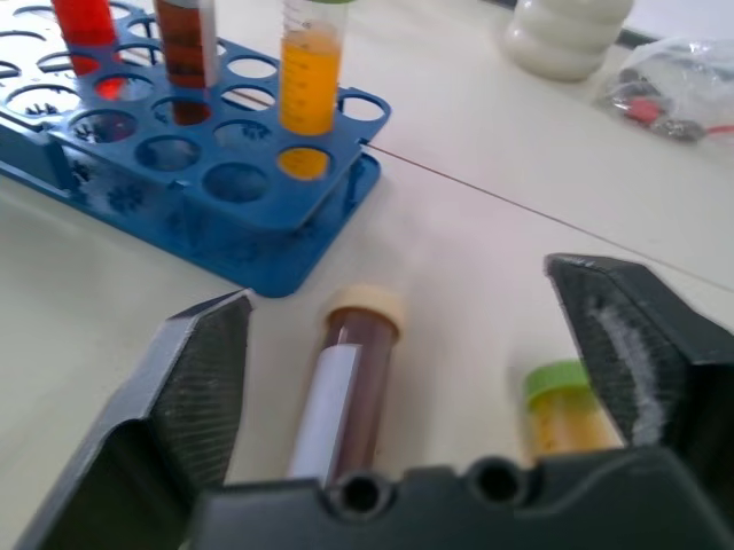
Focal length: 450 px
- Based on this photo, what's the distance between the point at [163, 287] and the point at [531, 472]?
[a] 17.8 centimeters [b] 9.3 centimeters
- [a]
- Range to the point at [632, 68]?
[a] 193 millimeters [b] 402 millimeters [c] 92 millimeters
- [b]
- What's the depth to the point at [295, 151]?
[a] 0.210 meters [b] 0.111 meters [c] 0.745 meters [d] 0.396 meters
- [a]
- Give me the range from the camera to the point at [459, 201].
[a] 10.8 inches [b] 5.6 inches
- [a]
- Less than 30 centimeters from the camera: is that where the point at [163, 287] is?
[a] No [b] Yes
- [b]
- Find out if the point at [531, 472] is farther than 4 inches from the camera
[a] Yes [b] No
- [b]
